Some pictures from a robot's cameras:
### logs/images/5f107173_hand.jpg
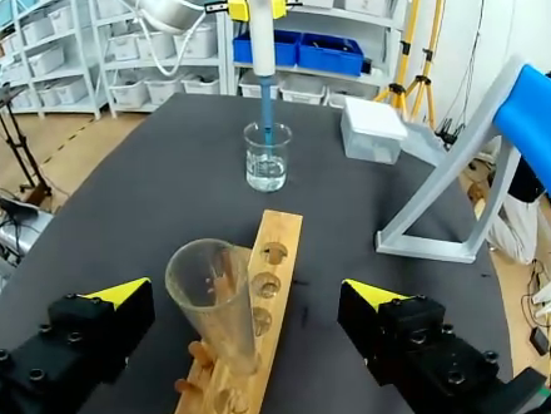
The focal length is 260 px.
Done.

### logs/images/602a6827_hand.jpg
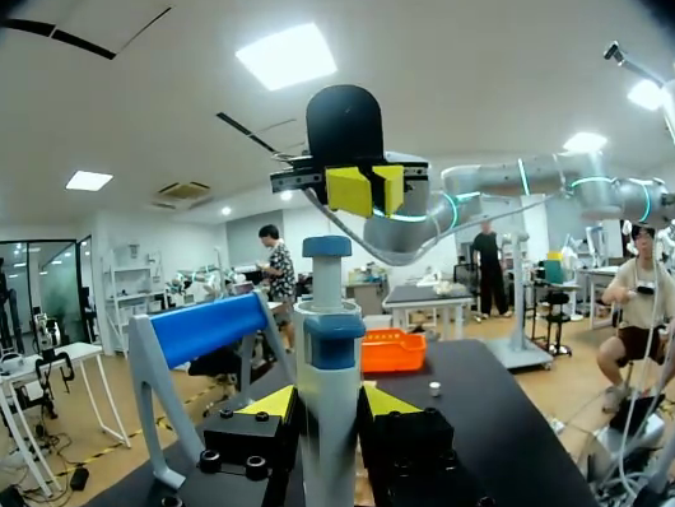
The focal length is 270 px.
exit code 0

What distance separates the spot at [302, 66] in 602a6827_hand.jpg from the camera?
5.5 feet

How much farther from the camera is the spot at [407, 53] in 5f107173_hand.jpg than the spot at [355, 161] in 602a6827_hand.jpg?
3.4 feet

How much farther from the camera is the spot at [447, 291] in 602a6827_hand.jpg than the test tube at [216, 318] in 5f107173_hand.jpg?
6.3 feet

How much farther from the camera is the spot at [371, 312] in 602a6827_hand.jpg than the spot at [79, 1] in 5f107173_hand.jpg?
9.1 feet

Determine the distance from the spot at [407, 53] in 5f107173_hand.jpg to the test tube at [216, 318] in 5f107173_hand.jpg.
5.7 feet

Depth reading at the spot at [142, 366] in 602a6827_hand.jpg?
0.8 feet

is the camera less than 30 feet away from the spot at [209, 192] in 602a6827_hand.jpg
yes

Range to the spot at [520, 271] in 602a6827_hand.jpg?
7.1 feet

